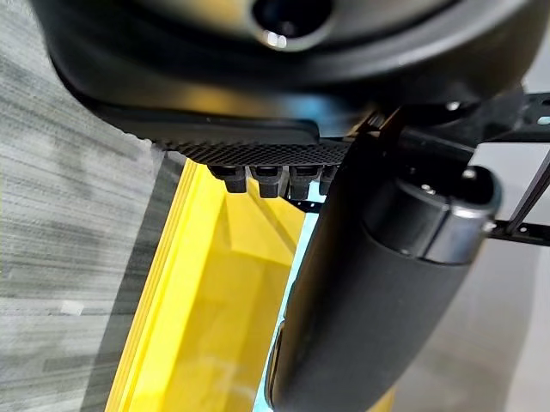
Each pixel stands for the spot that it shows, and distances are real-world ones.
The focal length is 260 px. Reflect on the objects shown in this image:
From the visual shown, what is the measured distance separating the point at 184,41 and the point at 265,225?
651 mm

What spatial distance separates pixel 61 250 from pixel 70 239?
2.3 cm

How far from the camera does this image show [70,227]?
19.97 inches

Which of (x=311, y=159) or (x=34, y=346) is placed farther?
(x=34, y=346)

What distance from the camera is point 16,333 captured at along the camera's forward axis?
46.0cm

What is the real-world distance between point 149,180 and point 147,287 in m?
0.255

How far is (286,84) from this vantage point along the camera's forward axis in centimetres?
4.7

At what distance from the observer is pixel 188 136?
65 mm

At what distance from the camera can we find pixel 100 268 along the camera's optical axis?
556 millimetres

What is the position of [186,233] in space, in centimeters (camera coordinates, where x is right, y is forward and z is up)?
(-19.6, 50.6, -3.4)

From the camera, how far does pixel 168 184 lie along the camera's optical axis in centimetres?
65.1

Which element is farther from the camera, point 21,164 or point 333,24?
point 21,164

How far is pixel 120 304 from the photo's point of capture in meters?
0.594

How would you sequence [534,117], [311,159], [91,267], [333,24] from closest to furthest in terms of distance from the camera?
[333,24] → [311,159] → [534,117] → [91,267]

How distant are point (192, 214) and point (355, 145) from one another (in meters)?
0.494

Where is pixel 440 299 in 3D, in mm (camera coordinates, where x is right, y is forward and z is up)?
(34, 59, -19)

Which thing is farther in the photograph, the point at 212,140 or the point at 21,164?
the point at 21,164

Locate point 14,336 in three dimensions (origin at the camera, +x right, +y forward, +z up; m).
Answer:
(-0.493, 0.457, -0.217)

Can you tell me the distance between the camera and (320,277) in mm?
64

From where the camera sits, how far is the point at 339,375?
72 mm

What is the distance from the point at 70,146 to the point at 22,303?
30.1cm

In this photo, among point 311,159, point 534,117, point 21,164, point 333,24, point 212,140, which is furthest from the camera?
point 21,164

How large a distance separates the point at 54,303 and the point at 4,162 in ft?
0.887
